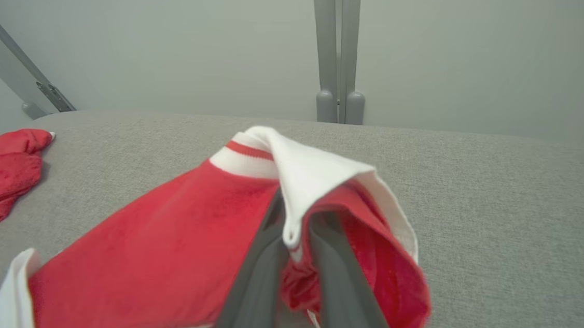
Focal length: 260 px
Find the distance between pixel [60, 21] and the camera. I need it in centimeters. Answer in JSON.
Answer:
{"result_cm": 64.6}
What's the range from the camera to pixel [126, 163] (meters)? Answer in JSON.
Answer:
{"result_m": 0.310}
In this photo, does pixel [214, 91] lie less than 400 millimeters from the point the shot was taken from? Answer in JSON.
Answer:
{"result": false}
